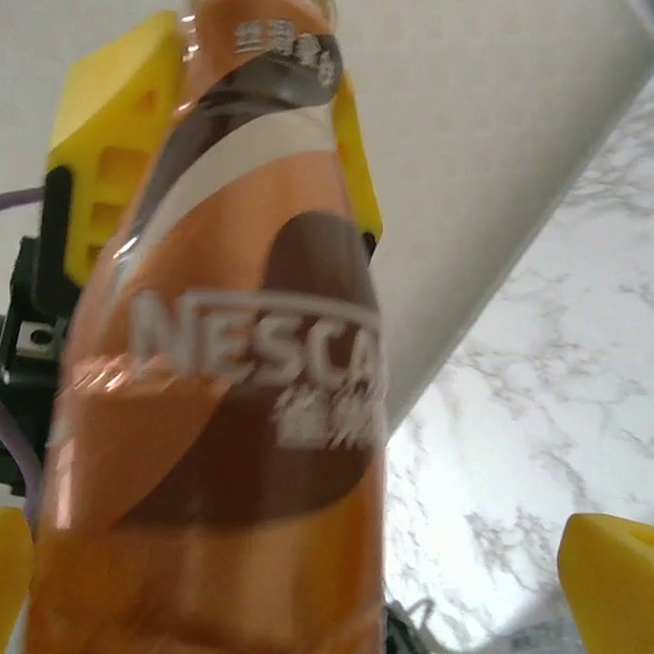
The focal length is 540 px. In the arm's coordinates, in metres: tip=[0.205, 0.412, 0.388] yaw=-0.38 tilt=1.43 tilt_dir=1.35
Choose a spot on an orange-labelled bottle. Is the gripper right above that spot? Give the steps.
Orange-labelled bottle: at (213, 511)
Going straight down, the gripper lands at: (296, 538)
Gap right in the image ~ 0.012 m, after correcting for the viewing angle (in raw pixels, the point is left of the landing spot)
Gap up in the image ~ -0.011 m, after correcting for the viewing angle (in raw pixels, the point is above the landing spot)
Image right, in the arm's axes = (cos(yaw), sin(yaw)) = (cos(-0.38), sin(-0.38)) = (0.929, -0.371)
Image up, in the arm's axes = (-sin(yaw), cos(yaw)) = (0.371, 0.929)
Move = gap right * image right + gap up * image up = 0.012 * (0.929, -0.371) + (-0.011) * (0.371, 0.929) = (0.007, -0.015) m
Goal = tip + move = (0.205, 0.412) + (0.007, -0.015) = (0.212, 0.397) m
Distance to move = sqrt(0.007**2 + (-0.015)**2) = 0.017 m
Lined up (within 0.02 m)? 0.017 < 0.02, so yes
